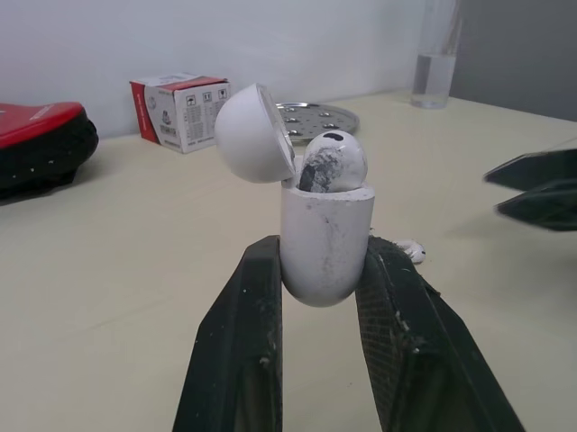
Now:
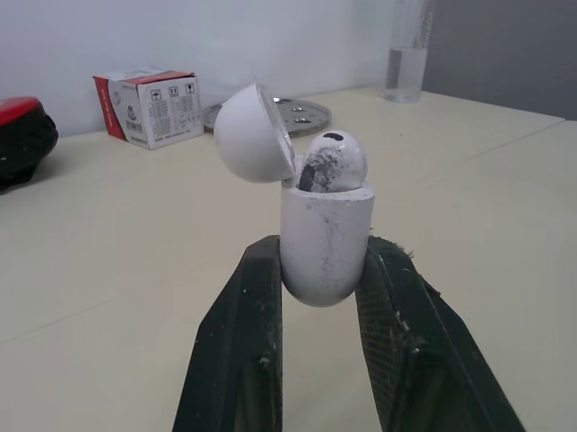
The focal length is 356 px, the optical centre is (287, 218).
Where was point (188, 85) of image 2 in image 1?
[221, 91]
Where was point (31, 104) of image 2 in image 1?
[76, 110]
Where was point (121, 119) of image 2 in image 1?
[155, 123]
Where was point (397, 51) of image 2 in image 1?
[425, 57]
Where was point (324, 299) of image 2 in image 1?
on the gripper
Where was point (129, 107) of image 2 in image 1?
[164, 112]
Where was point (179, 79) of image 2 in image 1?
[213, 85]
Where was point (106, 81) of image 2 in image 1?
[143, 86]
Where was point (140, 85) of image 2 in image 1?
[176, 91]
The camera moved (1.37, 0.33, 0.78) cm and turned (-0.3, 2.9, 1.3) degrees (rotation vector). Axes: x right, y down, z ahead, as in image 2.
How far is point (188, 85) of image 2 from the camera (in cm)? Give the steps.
Same point in image 1: (221, 91)
Lens distortion: small
Corrected for the turn = (221, 91) rotated by (0.3, -2.9, -1.3) degrees = (199, 89)
Shift in x = 199 - 188 = 11 px
Pixels from centre = 199 - 287 = -88 px
Depth = (focal length * move right - pixels from centre * move ahead) / shift = (356 * 1.37 - (-88) * 0.78) / 11 = (487.72 - (-68.64)) / 11 = 556.36 / 11 = 50.6 cm
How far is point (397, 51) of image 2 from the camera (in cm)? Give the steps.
Same point in image 1: (425, 57)
Lens distortion: small
Corrected for the turn = (425, 57) rotated by (0.3, -2.9, -1.3) degrees = (401, 55)
Shift in x = 401 - 397 = 4 px, too small to triangulate
Depth ~ 71.9 cm
